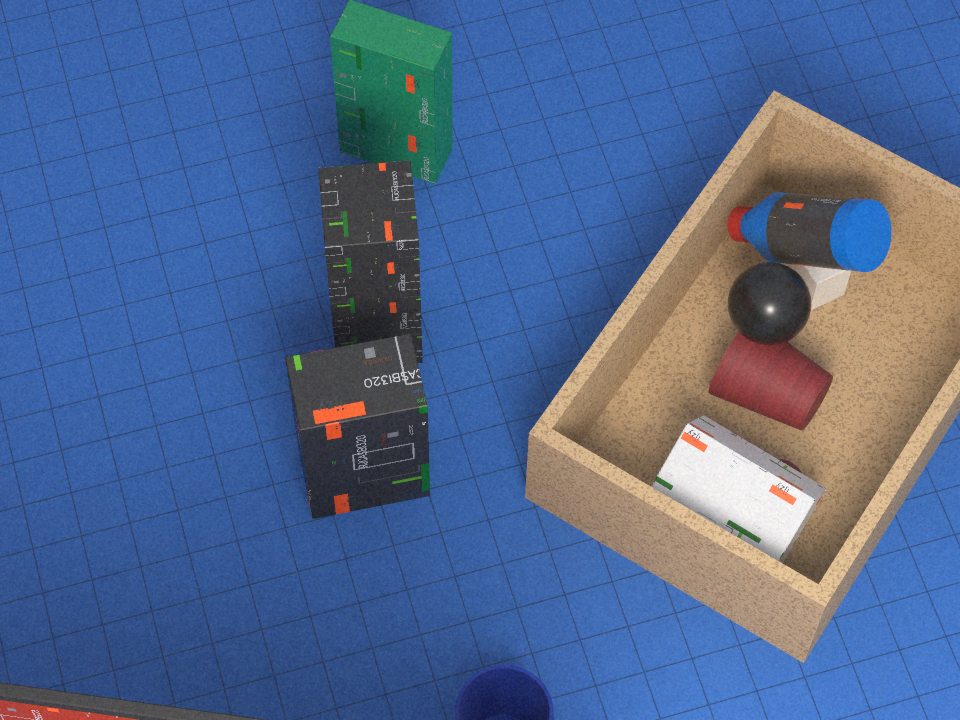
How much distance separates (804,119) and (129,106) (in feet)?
1.967

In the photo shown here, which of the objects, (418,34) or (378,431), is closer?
(378,431)

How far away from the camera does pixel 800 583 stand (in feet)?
5.556

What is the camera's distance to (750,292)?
1.797 m

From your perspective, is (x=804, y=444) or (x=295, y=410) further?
(x=804, y=444)

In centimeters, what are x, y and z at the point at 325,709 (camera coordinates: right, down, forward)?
(-12.0, 27.2, 177.1)

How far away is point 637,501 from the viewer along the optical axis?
1732 millimetres

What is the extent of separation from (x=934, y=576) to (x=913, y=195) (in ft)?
1.029

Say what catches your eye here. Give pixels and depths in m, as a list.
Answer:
- bottle (815,230): 1.823 m
- cup (771,381): 1.833 m

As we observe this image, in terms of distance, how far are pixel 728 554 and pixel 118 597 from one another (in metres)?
0.487

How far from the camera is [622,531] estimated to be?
179.4cm

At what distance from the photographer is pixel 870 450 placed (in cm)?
187.5

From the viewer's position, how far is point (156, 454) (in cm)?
187.2

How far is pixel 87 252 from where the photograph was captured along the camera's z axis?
6.432 ft

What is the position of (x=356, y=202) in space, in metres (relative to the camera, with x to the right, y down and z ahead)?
(-0.095, -0.121, 1.748)

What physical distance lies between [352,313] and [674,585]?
337 millimetres

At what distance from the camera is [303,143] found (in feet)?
6.608
